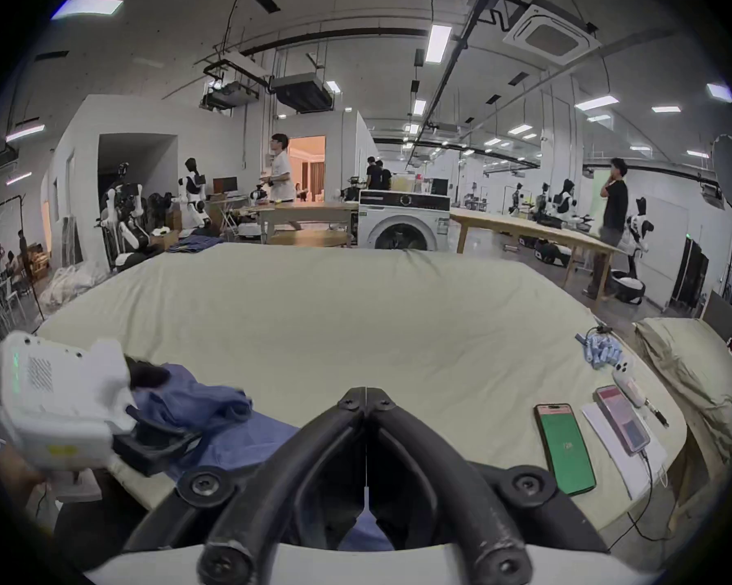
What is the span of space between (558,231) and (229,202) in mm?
5186

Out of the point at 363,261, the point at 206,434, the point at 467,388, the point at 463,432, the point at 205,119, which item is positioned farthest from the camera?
the point at 205,119

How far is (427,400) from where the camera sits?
0.311 meters

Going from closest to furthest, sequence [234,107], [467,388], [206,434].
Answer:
1. [206,434]
2. [467,388]
3. [234,107]

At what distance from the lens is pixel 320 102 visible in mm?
4485

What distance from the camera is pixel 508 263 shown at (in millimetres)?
1005

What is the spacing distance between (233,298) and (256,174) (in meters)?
6.079

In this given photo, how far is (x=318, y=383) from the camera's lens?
33.7 cm

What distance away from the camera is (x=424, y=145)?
6.398 metres

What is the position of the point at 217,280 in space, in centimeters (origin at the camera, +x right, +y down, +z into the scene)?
(-49.6, -3.7, 67.6)

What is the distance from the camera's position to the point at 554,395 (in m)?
0.290

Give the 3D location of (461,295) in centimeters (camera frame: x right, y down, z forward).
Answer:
(27.7, 1.1, 63.9)

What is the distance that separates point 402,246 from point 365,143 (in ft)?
21.010

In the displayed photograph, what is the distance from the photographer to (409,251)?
1054mm

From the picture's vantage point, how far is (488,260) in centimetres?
101.0

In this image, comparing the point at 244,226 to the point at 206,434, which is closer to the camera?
the point at 206,434

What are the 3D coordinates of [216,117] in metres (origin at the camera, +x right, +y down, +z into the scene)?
(-3.663, -4.262, 3.824)

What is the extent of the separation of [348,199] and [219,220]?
10.308ft

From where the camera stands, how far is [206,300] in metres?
0.546

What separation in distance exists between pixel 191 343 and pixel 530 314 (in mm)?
832

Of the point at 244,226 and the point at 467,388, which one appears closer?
the point at 467,388

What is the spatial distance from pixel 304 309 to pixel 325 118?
663.9cm
